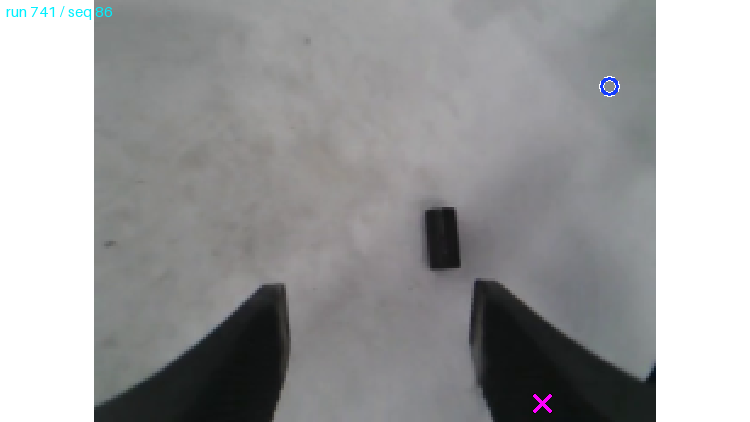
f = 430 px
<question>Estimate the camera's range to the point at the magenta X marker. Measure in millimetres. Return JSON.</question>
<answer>{"answer_mm": 80}</answer>
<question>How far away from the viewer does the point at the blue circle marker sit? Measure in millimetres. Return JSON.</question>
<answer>{"answer_mm": 337}</answer>
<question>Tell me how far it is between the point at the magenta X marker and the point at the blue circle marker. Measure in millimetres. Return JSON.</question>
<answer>{"answer_mm": 321}</answer>
